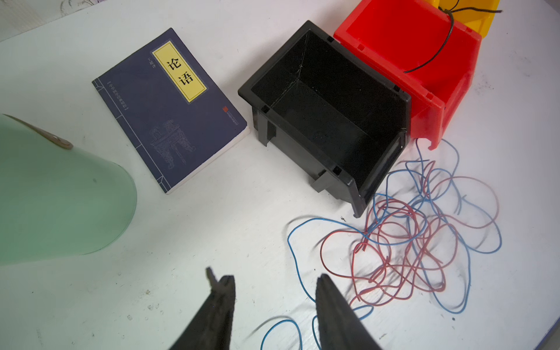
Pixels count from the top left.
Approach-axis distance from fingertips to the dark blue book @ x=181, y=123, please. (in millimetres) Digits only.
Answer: 192
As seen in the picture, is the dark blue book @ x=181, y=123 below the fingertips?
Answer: no
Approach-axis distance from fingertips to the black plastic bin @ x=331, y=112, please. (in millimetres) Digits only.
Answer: 226
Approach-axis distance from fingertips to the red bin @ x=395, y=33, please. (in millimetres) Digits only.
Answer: 284
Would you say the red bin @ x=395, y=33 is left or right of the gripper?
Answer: right
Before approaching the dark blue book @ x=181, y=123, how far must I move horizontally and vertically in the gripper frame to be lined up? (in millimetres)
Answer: left 122; up 26
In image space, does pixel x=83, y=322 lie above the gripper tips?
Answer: no
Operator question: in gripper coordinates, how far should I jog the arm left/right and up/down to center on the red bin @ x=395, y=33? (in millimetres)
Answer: right 177; up 129
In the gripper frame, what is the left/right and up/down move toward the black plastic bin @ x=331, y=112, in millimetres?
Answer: right 79; up 33
